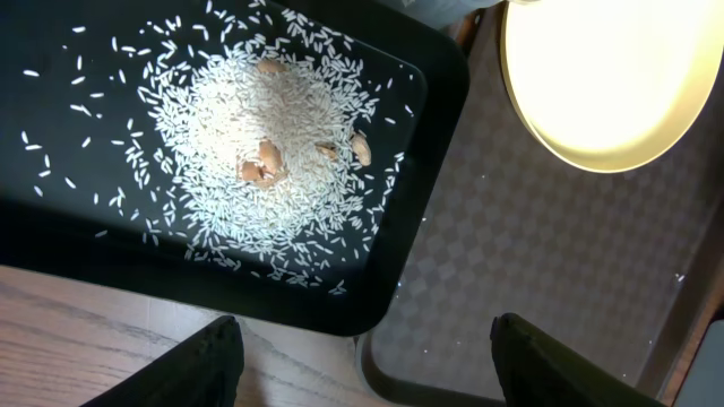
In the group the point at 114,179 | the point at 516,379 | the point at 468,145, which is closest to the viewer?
the point at 516,379

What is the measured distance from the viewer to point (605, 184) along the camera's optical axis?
296 millimetres

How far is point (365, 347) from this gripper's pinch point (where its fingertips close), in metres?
0.18

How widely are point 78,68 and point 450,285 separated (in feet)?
0.90

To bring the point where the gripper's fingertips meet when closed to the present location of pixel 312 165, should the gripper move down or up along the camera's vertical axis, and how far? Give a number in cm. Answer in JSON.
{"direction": "up", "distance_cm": 5.9}

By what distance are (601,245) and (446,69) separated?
205mm

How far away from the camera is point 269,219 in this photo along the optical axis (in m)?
0.24

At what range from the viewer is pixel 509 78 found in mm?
248

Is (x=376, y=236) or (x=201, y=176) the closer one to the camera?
(x=201, y=176)

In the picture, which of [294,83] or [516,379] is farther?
[294,83]

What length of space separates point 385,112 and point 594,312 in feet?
0.83

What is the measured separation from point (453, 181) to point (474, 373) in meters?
0.16

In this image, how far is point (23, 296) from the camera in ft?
0.71

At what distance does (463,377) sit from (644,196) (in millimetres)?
215

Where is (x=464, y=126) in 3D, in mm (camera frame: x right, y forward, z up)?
(70, 259, 55)

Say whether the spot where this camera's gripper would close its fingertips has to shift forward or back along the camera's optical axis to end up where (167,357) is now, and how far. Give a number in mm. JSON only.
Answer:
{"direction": "back", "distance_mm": 24}

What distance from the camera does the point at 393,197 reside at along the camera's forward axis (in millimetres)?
256

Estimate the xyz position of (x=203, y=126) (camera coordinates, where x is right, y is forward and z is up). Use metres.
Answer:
(-0.097, 0.220, 0.047)

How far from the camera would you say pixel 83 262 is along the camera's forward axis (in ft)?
0.64

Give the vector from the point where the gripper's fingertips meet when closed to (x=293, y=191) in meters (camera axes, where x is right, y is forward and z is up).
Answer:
(-0.045, 0.144, 0.042)

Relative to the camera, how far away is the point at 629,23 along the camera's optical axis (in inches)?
10.74

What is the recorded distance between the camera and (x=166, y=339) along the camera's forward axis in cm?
24.1

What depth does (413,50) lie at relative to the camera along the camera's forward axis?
230 millimetres

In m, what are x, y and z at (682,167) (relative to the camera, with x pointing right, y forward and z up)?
(0.273, 0.312, 0.031)

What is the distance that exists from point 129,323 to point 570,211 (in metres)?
0.33

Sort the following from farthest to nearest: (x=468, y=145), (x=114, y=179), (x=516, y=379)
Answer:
(x=468, y=145), (x=114, y=179), (x=516, y=379)

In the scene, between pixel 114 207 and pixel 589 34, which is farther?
pixel 589 34
